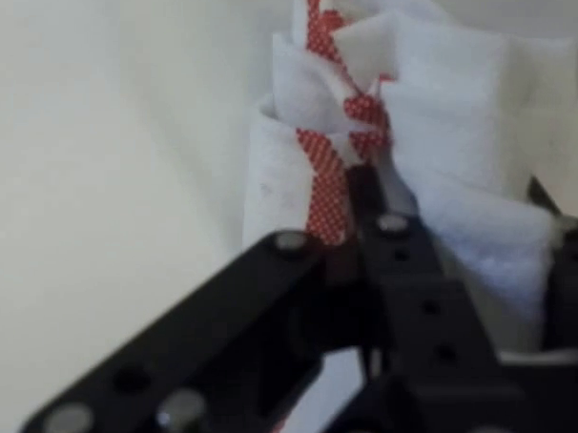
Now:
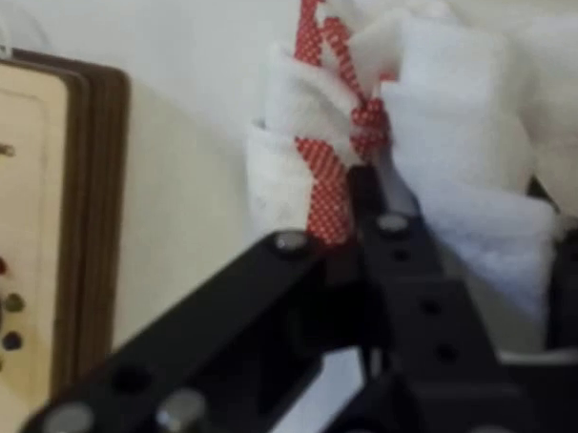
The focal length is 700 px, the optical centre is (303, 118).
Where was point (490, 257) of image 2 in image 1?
moved
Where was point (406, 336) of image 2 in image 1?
on the gripper
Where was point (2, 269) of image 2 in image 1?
out of view
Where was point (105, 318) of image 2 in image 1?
out of view
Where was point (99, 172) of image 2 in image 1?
out of view
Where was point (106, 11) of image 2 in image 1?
out of view
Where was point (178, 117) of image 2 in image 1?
out of view
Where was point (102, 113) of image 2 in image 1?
out of view
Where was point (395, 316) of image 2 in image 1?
on the gripper
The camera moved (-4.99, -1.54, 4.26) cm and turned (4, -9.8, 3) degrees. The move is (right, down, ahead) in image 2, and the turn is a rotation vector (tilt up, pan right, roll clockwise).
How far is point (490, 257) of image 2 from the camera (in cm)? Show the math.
In image 1: it moved, so can't triangulate
Estimated depth: about 12.9 cm
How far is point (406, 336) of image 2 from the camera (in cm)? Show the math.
In image 1: it moves with the camera, so can't triangulate
Estimated depth: about 9.2 cm
